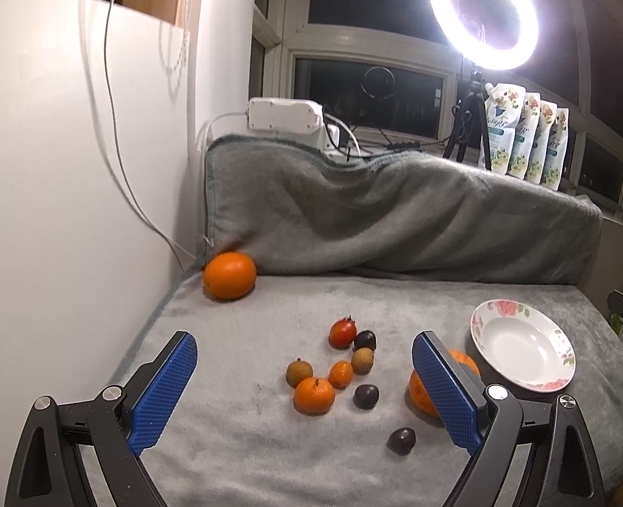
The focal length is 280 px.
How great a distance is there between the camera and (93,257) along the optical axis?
218mm

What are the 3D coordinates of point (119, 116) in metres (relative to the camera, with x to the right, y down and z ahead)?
(-0.204, -0.147, 0.223)

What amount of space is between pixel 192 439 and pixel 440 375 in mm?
218

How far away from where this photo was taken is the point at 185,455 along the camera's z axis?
0.175 m

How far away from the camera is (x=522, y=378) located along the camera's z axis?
0.813 ft

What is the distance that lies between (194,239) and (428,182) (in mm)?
399

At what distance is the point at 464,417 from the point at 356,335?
0.257 metres

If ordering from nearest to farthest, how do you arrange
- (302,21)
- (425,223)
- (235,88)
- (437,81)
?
(425,223)
(235,88)
(302,21)
(437,81)

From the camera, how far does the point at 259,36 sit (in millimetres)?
728

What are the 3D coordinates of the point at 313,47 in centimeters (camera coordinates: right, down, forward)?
(1.1, -81.6, 90.2)

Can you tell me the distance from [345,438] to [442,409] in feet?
0.566

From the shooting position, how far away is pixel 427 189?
399 millimetres

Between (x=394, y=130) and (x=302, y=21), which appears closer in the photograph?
(x=302, y=21)

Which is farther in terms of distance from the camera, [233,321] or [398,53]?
[398,53]

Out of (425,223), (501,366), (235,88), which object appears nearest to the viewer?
(501,366)

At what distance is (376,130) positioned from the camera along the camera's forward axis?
109.6 centimetres

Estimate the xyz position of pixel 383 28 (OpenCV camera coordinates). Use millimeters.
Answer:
(298, -910, 842)

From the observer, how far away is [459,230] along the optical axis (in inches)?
16.04

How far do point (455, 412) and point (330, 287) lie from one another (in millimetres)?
349

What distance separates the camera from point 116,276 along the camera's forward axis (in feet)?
0.844

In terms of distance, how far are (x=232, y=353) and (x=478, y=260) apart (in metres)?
0.425

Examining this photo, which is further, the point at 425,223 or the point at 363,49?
the point at 363,49

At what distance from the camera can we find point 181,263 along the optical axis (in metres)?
0.419
